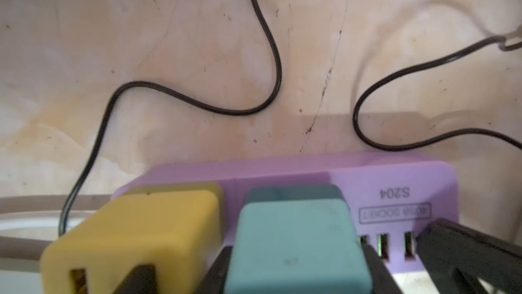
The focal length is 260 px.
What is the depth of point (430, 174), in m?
0.12
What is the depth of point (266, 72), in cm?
14.5
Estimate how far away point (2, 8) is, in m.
0.14
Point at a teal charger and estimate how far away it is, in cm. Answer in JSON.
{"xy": [296, 259], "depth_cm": 7.8}
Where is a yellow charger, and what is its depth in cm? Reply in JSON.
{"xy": [161, 228], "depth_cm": 8.4}
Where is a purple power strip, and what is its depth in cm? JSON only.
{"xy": [400, 189], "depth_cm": 12.3}
